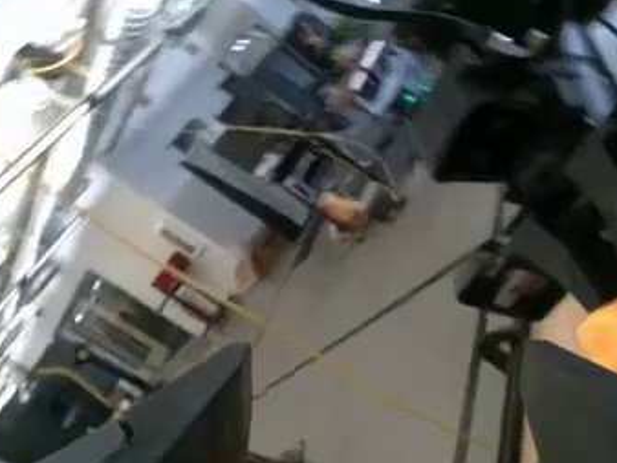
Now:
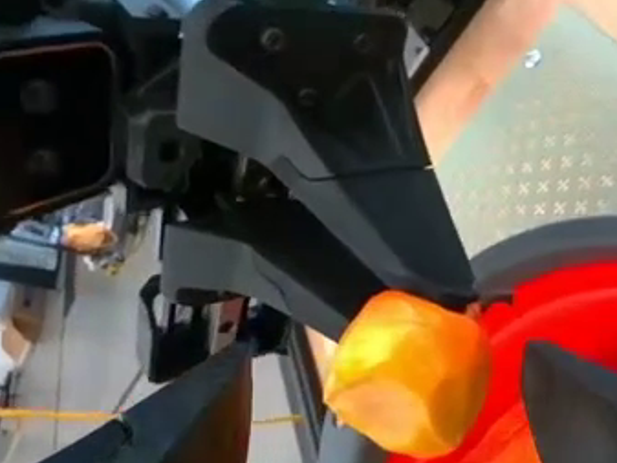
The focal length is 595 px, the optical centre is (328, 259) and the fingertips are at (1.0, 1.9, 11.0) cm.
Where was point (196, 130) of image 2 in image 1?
[573, 178]
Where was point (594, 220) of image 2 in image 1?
out of view
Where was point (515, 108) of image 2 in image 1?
out of view
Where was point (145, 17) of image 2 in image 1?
[571, 105]
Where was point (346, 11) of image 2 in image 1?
out of view
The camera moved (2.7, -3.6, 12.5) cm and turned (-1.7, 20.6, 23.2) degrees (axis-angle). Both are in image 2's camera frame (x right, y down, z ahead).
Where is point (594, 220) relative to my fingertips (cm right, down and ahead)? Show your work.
In image 1: out of view, so can't triangulate
Depth by eye: about 17.0 cm
Right of the camera = (x - centre x) * depth / focal length = (594 - 328) * 17.0 / 595 = 7.6 cm
Down from the camera = (y - centre y) * depth / focal length = (220 - 259) * 17.0 / 595 = -1.1 cm
From the fingertips = (right, down, depth) - fingertips = (7.6, -1.1, 17.0) - (1.0, 1.9, 11.0) = (6.6, -3.0, 6.0) cm
Between the fingers? no
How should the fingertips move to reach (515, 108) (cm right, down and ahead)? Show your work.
In image 1: out of view, so can't triangulate
Depth by eye: about 31.4 cm
Right of the camera = (x - centre x) * depth / focal length = (515 - 328) * 31.4 / 595 = 9.9 cm
Down from the camera = (y - centre y) * depth / focal length = (108 - 259) * 31.4 / 595 = -8.0 cm
From the fingertips = (right, down, depth) - fingertips = (9.9, -8.0, 31.4) - (1.0, 1.9, 11.0) = (8.9, -9.9, 20.4) cm
Between the fingers? no
